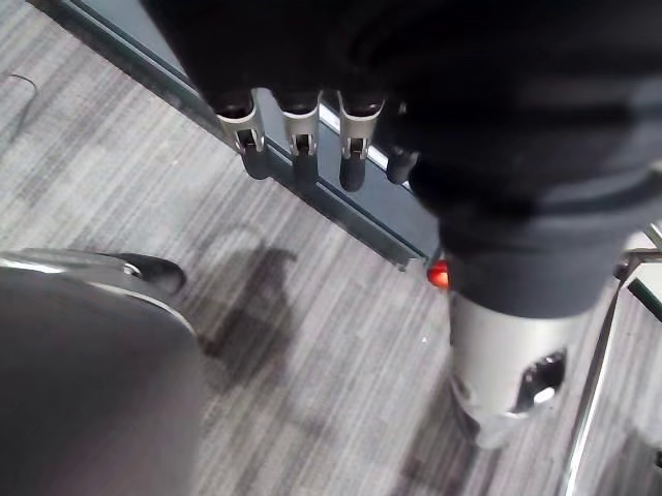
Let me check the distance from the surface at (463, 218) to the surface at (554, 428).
0.966m
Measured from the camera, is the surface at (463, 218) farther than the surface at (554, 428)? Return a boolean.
false
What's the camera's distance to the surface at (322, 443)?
0.588m
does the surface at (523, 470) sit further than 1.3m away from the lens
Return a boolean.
false
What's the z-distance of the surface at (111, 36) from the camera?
0.449m
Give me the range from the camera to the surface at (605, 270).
0.072m
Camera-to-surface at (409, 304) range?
0.658m
